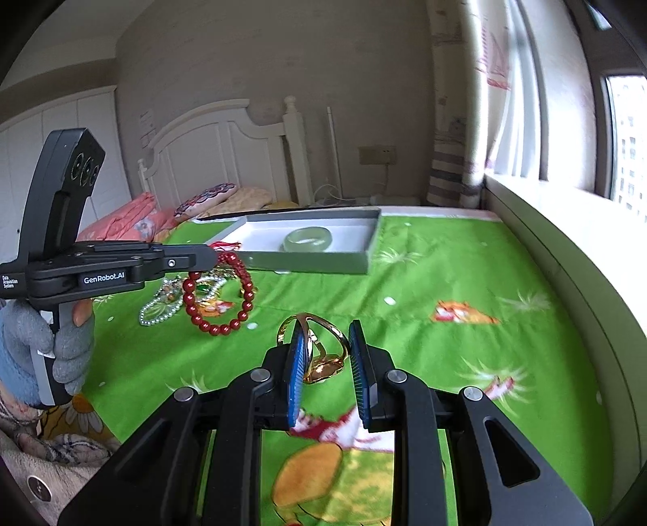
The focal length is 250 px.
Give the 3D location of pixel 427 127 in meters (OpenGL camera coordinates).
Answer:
(0.450, 0.616, -0.909)

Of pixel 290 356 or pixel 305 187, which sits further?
pixel 305 187

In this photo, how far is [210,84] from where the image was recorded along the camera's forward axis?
1.085 metres

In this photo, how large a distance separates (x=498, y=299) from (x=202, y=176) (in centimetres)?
164.7

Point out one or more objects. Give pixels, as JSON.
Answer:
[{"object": "gold bangle", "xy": [323, 356]}, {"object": "bracelet", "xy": [220, 302]}]

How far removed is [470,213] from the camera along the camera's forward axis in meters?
0.451

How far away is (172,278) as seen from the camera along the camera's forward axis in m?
0.370

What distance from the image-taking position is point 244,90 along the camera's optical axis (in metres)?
1.058

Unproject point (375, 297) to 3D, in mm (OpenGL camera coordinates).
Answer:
(53, -32, -260)

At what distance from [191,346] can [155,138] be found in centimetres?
190.0

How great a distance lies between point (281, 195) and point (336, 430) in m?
1.279

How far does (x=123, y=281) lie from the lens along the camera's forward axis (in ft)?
0.344

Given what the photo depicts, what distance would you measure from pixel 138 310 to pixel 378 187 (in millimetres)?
1088

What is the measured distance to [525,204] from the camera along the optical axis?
303 millimetres

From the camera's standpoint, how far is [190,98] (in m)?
1.169

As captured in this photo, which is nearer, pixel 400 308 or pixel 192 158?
pixel 400 308

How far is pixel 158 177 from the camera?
153.8cm

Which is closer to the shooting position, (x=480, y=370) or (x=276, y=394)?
(x=276, y=394)
